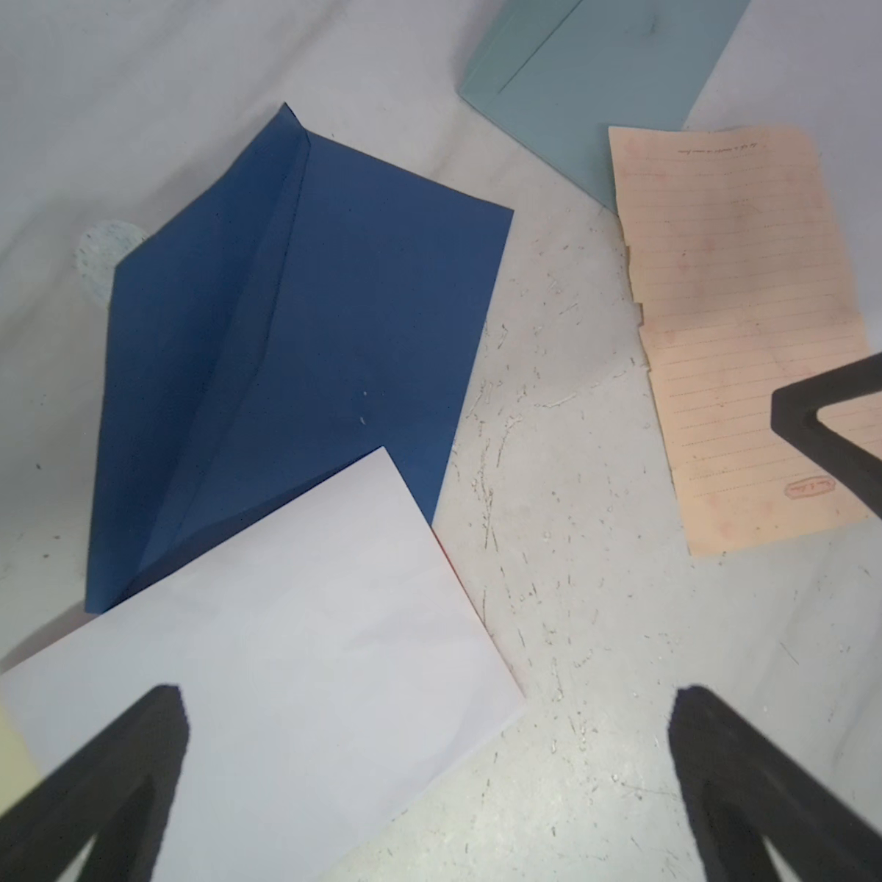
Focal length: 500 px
**Question:** If a text caption were centered exactly between the pale teal envelope located at (588, 84) and the dark blue envelope located at (297, 329), on which side of the caption would the dark blue envelope located at (297, 329) be: right or left?
A: left
B: right
**Answer:** A

**Question:** To guard the dark blue envelope located at (297, 329) against a sideways collision with the pale teal envelope located at (588, 84), on which side of the dark blue envelope located at (297, 329) should a bumper go, left or right?
A: left
B: right
**Answer:** B

